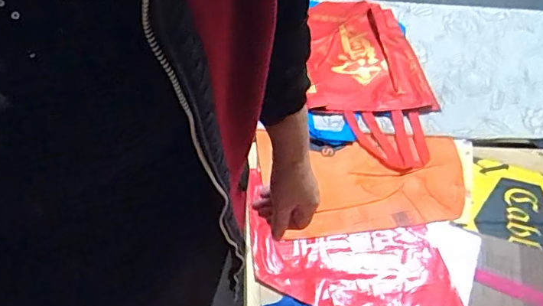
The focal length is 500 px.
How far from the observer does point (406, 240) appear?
40.29 inches

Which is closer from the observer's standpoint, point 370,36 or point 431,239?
point 431,239

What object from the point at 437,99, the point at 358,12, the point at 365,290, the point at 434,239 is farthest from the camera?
the point at 358,12

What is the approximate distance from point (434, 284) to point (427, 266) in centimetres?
3.9

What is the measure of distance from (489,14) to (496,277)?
1015 mm

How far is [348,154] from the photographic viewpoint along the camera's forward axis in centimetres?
117.7

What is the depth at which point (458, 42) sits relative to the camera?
5.043ft

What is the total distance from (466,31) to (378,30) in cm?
34.3

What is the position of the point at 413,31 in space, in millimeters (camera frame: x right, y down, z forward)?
(436, -372, 1567)

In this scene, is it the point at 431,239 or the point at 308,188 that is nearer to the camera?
the point at 308,188

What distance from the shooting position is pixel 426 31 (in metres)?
1.556

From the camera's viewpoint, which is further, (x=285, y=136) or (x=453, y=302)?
(x=453, y=302)

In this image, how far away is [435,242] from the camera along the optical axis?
1.032 m

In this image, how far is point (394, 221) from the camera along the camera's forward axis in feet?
3.434

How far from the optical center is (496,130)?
129.8 cm

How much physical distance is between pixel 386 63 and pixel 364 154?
0.307m

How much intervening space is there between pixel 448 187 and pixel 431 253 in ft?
0.605

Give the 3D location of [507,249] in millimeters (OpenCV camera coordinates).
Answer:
(489, 199, 1060)

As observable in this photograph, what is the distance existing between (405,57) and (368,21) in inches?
6.50

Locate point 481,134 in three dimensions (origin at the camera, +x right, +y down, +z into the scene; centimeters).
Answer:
(52.4, -4.6, 127.8)

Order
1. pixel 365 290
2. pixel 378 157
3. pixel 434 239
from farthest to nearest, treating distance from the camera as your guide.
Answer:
pixel 378 157
pixel 434 239
pixel 365 290

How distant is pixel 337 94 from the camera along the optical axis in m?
1.276

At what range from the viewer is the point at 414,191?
111.4cm
